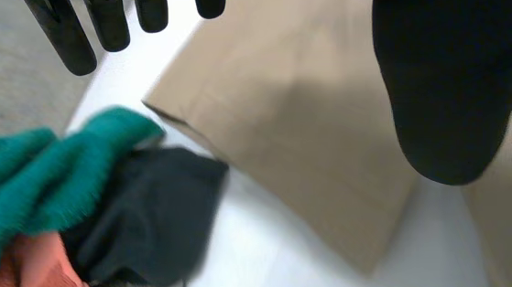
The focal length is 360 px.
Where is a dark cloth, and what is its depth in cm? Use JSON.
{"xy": [155, 221], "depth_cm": 24.1}
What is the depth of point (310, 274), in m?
0.194
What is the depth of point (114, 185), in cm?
28.0
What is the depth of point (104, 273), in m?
0.246
